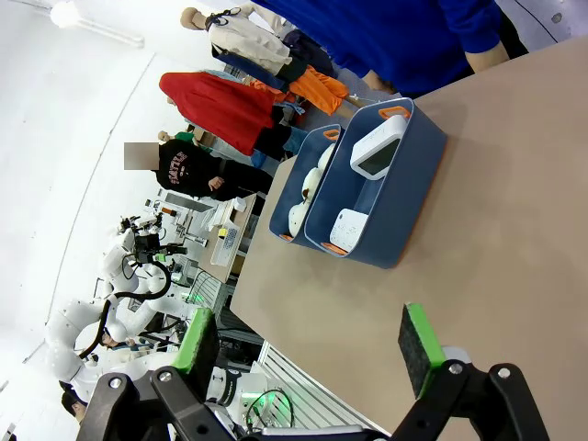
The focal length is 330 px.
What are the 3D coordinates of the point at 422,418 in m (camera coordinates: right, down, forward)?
(0.034, 0.051, 0.074)

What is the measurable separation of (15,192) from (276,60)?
4444 mm

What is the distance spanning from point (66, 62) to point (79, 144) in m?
1.36

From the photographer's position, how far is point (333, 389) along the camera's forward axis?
0.52 m

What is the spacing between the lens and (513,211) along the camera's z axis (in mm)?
354

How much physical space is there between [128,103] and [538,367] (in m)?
5.27

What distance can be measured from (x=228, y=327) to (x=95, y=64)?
176.11 inches

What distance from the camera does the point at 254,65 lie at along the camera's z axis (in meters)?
1.99

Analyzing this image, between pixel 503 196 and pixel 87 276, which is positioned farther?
pixel 87 276

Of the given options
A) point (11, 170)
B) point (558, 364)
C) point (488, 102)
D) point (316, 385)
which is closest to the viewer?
point (558, 364)

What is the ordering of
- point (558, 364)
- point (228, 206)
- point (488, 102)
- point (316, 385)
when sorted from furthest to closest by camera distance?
point (228, 206) > point (316, 385) > point (488, 102) > point (558, 364)

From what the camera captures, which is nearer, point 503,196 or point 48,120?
point 503,196

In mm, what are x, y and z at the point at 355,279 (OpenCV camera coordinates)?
(111, 97, 601)

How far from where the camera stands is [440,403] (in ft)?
0.26

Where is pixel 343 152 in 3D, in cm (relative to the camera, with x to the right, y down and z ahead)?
(10.4, -16.0, 69.5)

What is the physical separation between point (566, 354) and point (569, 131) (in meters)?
0.26

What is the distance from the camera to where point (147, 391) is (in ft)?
0.30

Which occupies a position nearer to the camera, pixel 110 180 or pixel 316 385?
pixel 316 385

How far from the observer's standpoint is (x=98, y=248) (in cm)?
433.4

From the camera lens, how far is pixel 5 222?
11.978 ft

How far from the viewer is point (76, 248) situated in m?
4.19

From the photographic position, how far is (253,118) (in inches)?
102.39

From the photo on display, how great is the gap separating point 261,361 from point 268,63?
1.73m
